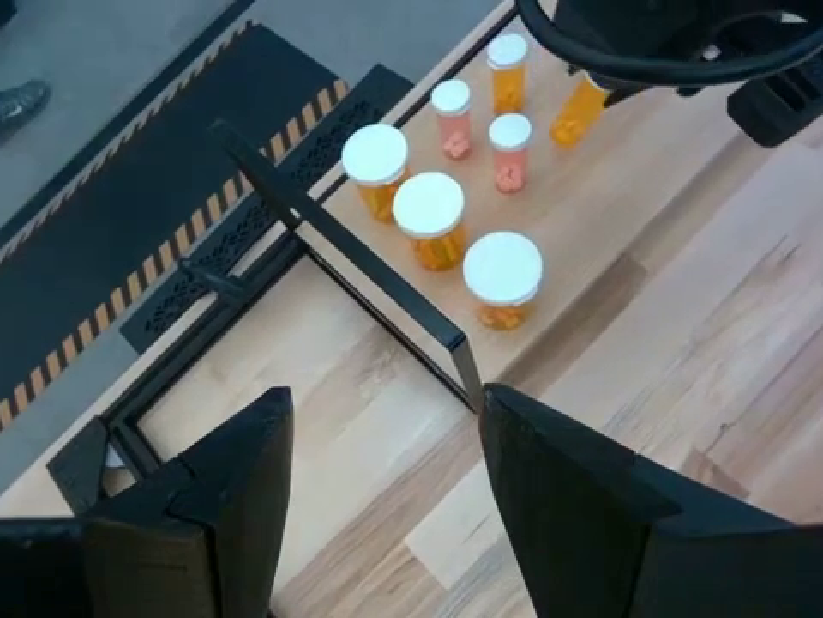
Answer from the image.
Q1. how much left or right till im lined up with the small pale bottle at (429, 199)
A rough figure will do. Write numbers in words.
A1. Right five centimetres

Q2. how much left or right till im lined up with the white cap at (503, 265)
A rough figure will do. Write numbers in words.
A2. Right nine centimetres

Q3. Moving forward 10 centimetres along where it's aimed, does the hand stay short of the small pale bottle at (429, 199)? (yes/no)
A3. Yes

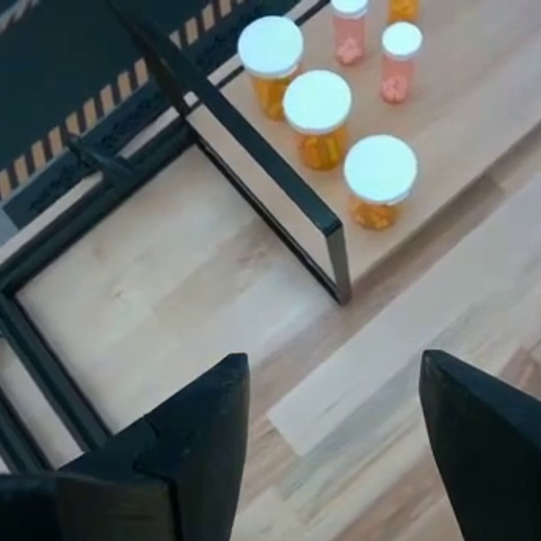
Q4. how much left or right till im lined up with the round white cap at (381, 162)
A rough figure will do. Write numbers in words.
A4. Right five centimetres

Q5. how much left or right till im lined up with the small pale bottle at (402, 36)
A rough figure will do. Write numbers in words.
A5. Right seven centimetres

Q6. Moving forward 40 centimetres along where it's aimed, does the hand stay short of the round white cap at (381, 162)? (yes/no)
A6. No

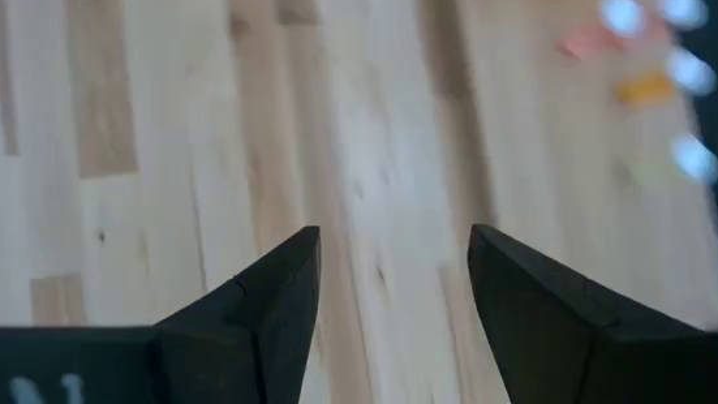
Q7. how much left or right till im lined up with the white cap at (692, 73)
A rough figure will do. Write numbers in words.
A7. Right twenty-four centimetres

Q8. Moving forward 46 centimetres along where it's aimed, does the hand stay short of the white cap at (692, 73)? (yes/no)
A8. No

